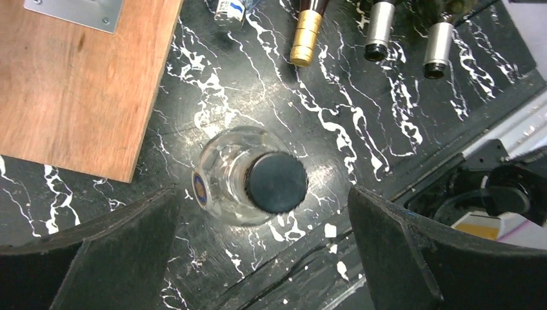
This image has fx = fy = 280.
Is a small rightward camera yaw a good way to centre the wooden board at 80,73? no
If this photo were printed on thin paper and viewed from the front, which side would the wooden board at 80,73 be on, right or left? left
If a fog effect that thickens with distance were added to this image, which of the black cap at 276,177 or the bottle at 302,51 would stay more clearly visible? the black cap
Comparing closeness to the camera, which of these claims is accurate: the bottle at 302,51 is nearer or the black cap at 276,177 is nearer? the black cap is nearer
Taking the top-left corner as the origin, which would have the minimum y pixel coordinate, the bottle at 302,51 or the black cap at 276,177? the bottle
